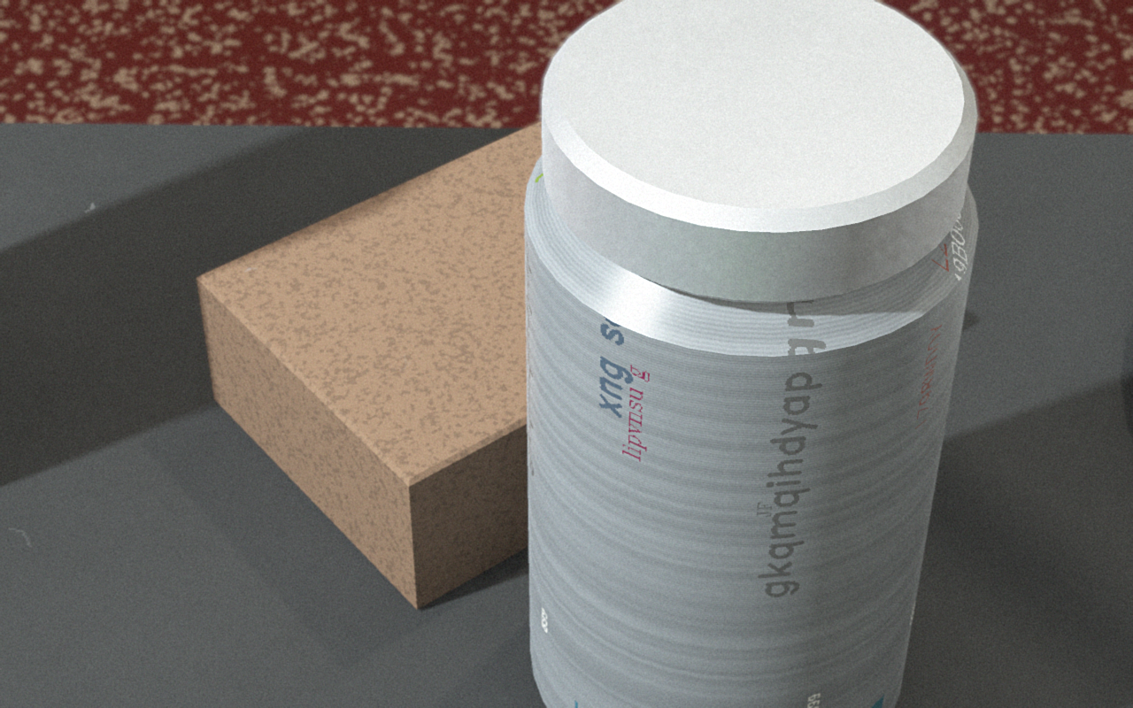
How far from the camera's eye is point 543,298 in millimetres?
284

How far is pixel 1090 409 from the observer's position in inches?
15.85

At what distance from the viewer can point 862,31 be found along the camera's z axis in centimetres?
28.5

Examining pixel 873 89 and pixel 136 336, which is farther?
pixel 136 336

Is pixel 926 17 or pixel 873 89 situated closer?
pixel 873 89

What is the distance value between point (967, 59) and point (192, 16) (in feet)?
2.461

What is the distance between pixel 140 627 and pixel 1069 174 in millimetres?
223

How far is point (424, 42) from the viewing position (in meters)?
2.032

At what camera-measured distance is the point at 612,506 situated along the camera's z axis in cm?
29.3

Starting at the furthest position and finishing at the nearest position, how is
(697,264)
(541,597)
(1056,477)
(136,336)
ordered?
(136,336), (1056,477), (541,597), (697,264)

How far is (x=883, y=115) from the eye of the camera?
27.1 cm

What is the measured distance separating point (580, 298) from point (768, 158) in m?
0.031

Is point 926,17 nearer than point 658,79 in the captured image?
No

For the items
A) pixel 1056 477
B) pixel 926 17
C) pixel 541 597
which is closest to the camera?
pixel 541 597

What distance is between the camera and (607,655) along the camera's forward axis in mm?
315

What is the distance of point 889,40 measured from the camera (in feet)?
0.930

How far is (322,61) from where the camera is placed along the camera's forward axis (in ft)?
6.587

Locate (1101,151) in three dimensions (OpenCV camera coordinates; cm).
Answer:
(11.7, -4.4, 46.4)

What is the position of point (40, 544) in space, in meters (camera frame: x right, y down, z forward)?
(-0.094, 0.034, 0.376)

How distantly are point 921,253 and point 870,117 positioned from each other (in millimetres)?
19

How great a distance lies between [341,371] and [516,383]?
0.030 m

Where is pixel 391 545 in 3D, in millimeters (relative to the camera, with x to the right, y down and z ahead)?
(-30, 33, 361)

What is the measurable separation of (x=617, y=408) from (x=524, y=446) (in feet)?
0.259
